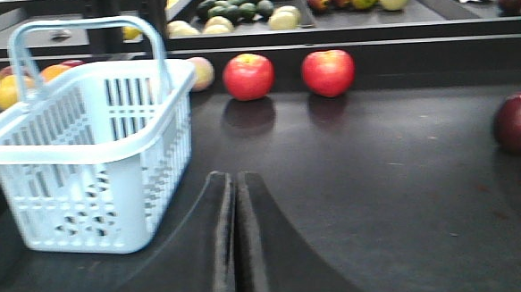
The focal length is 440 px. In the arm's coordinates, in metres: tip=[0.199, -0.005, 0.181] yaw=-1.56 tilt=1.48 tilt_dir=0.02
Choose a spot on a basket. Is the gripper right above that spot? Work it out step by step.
Basket: pixel (88, 154)
Spot straight below the gripper: below the image
Error right in the image ≈ -0.143 m
Error up in the image ≈ 0.258 m
Image right, in the arm's axes = (cos(yaw), sin(yaw)) = (cos(-1.56), sin(-1.56)) = (0.011, -1.000)
Image up, in the arm's axes = (-sin(yaw), cos(yaw)) = (1.000, 0.011)
Move = error right · image right + error up · image up = -0.143 · (0.011, -1.000) + 0.258 · (1.000, 0.011) = (0.256, 0.146) m
New position = tip + move = (0.199, -0.005) + (0.256, 0.146) = (0.455, 0.141) m
Length of the move = √(0.256² + 0.146²) = 0.295 m
Lined up (within 0.02 m)? 0.295 ≥ 0.02, so no
